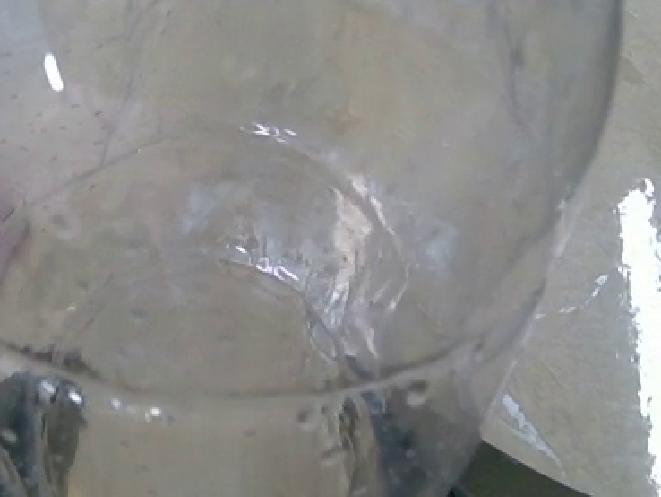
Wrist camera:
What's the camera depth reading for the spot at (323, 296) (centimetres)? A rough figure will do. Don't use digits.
twenty-six centimetres
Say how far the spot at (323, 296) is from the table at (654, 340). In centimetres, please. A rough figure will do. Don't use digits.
eleven centimetres
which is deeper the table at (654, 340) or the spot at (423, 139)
the spot at (423, 139)
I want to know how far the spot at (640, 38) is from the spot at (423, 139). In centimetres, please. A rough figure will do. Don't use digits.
nine centimetres
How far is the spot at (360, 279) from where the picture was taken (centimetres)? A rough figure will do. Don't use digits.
twenty-six centimetres
